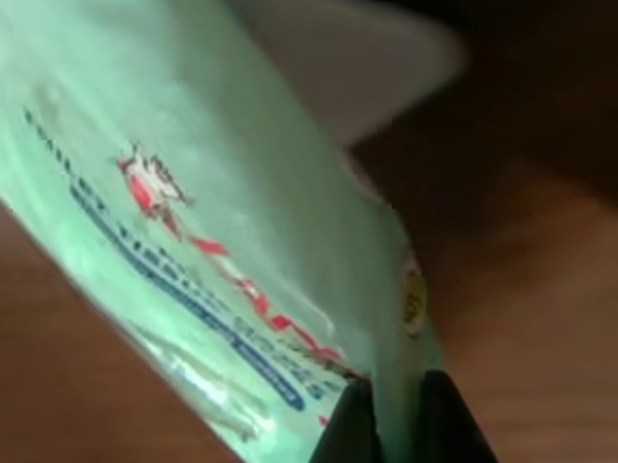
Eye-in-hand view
<question>Range to the point at (558, 395)? Use centimeters.</question>
<answer>I'd estimate 13.3 cm.</answer>
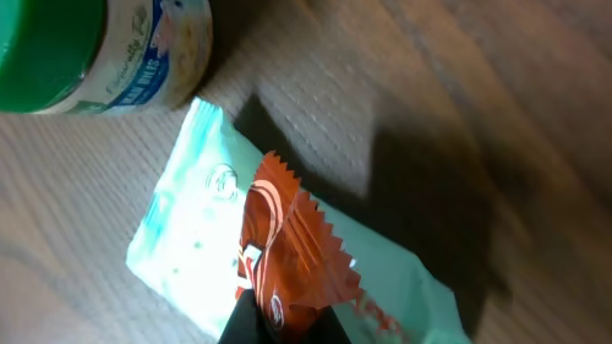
<question>Range to the point at (458, 284)? Use centimeters.</question>
<answer>I'd estimate 14.2 cm.</answer>
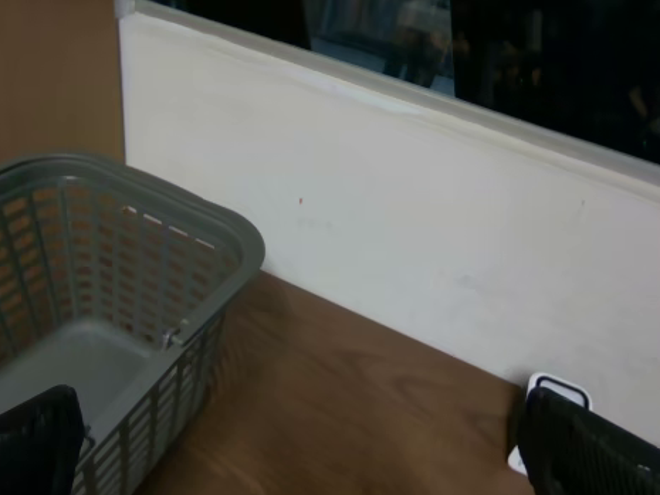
<question>Range to the point at (267, 414)? Use centimeters.</question>
<answer>I'd estimate 61.6 cm.</answer>
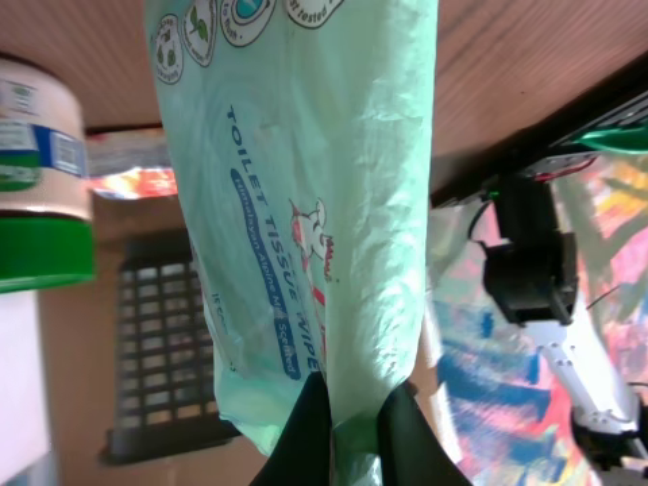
<question>Range to the point at (174, 93)? Use centimeters.</question>
<answer>I'd estimate 11.7 cm.</answer>
